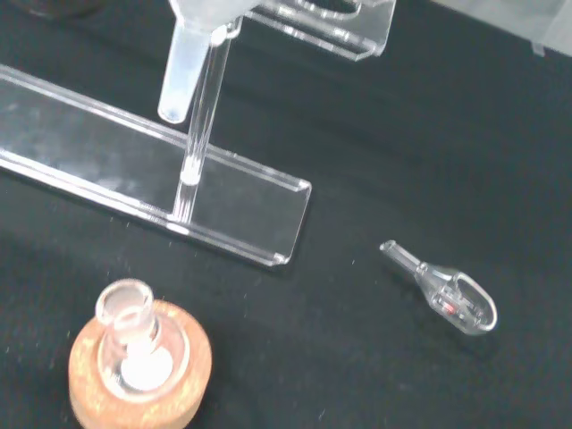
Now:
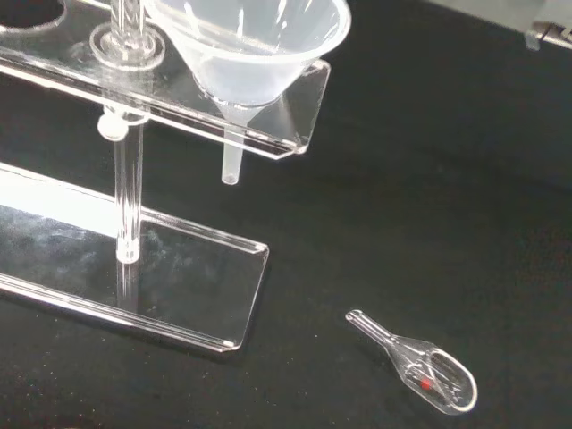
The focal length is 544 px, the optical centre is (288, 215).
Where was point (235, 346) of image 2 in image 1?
[284, 260]
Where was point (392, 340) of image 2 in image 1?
[421, 267]
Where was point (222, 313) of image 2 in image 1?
[271, 234]
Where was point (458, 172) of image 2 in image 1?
[477, 145]
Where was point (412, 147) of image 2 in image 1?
[435, 120]
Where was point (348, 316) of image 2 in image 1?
[382, 247]
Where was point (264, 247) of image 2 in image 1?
[307, 185]
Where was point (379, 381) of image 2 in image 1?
[409, 302]
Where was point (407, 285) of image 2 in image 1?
[433, 230]
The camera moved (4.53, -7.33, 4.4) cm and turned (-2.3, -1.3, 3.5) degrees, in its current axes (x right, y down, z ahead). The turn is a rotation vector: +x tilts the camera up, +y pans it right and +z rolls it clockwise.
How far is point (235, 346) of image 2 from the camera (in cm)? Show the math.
In image 1: (284, 260)
Lens distortion: small
Without the rotation = (284, 260) rotated by (2.3, 1.3, -3.5) degrees = (298, 238)
Shift in y = 238 − 346 = -108 px
Pixels from centre = 238 − 215 = 23 px
Depth = (focal length × move down − pixels from centre × move ahead) ÷ shift = (544 × (-7.33) − 23 × 4.4) ÷ (-108) = (-3987.52 − 101.2) ÷ (-108) = -4088.72 ÷ (-108) = 37.9 cm
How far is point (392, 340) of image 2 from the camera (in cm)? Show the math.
In image 1: (421, 267)
Lens distortion: small
Without the rotation = (421, 267) rotated by (2.3, 1.3, -3.5) degrees = (436, 237)
Shift in y = 237 − 340 = -103 px
Pixels from centre = 237 − 215 = 22 px
Depth = (focal length × move down − pixels from centre × move ahead) ÷ shift = (544 × (-7.33) − 22 × 4.4) ÷ (-103) = (-3987.52 − 96.8) ÷ (-103) = -4084.32 ÷ (-103) = 39.7 cm
